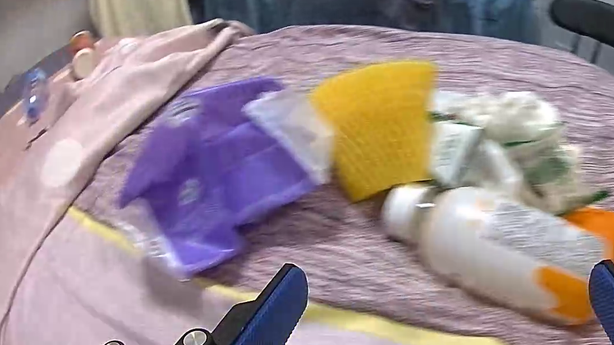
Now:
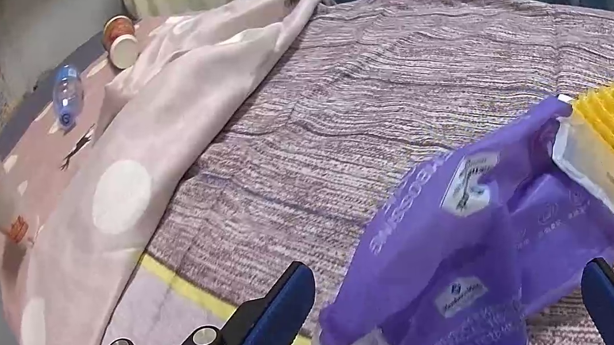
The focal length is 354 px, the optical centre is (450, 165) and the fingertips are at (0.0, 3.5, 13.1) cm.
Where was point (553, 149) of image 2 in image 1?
[249, 106]
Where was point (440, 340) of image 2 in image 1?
[181, 223]
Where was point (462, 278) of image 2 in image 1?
[190, 179]
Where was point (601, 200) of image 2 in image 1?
[283, 142]
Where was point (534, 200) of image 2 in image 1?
[231, 136]
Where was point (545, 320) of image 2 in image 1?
[271, 242]
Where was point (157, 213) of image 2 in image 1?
[84, 179]
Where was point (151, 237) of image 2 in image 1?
[77, 195]
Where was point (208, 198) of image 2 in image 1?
[117, 168]
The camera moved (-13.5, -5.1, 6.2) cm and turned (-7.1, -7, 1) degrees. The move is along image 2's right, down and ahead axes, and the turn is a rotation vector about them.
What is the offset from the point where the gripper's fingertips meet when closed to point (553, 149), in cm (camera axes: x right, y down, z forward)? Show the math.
In image 1: (249, 106)
Lens distortion: too large to triangulate
Depth ≈ 12.9 cm
Right of the camera = (x - centre x) * depth / focal length = (553 - 450) * 12.9 / 354 = 3.8 cm
Down from the camera = (y - centre y) * depth / focal length = (149 - 165) * 12.9 / 354 = -0.6 cm
Offset = (right, down, depth) - fingertips = (3.8, -0.6, 12.9) - (0.0, 3.5, 13.1) = (3.8, -4.1, -0.2) cm
Between the fingers? no
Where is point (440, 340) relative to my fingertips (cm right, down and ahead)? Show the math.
In image 1: (181, 223)
Lens distortion: too large to triangulate
Depth ≈ 12.3 cm
Right of the camera ≈ -0.4 cm
Down from the camera ≈ 6.6 cm
Offset = (right, down, depth) - fingertips = (-0.4, 6.6, 12.3) - (0.0, 3.5, 13.1) = (-0.4, 3.1, -0.8) cm
Between the fingers? no
